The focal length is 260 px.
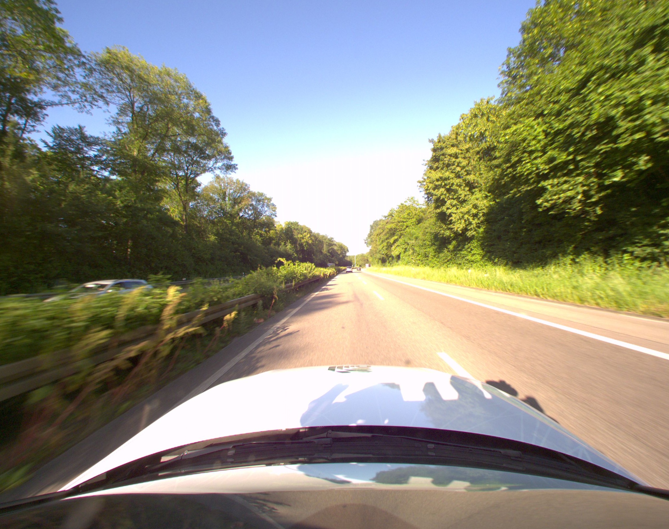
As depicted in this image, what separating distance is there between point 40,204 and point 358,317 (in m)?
21.0

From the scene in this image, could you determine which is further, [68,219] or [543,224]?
[68,219]

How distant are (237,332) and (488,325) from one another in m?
6.16

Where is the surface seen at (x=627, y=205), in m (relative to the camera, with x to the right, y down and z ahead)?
(12.40, -2.46, 10.57)

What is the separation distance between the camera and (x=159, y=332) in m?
3.64

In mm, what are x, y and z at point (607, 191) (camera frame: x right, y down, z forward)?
(12456, -3256, 11436)

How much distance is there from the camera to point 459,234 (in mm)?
28437

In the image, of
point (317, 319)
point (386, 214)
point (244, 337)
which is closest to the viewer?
point (244, 337)

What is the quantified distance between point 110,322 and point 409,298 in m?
11.1

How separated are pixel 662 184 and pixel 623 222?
197 centimetres

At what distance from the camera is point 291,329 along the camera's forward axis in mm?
6559

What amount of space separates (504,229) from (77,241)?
31439 mm

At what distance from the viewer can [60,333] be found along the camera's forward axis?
2.78m

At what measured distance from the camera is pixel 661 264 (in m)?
10.2

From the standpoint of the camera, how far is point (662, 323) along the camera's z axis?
20.3 feet

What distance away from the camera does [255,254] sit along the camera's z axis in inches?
2306

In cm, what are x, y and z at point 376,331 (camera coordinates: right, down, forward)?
(99, 155, 610)

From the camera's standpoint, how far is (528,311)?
8.22 metres

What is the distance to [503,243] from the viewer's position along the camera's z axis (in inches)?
792

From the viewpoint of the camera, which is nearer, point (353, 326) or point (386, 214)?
point (353, 326)

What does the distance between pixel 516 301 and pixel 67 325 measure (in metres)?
12.8

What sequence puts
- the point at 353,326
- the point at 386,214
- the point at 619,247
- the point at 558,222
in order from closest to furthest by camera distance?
the point at 353,326 → the point at 619,247 → the point at 558,222 → the point at 386,214

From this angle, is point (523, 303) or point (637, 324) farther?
point (523, 303)
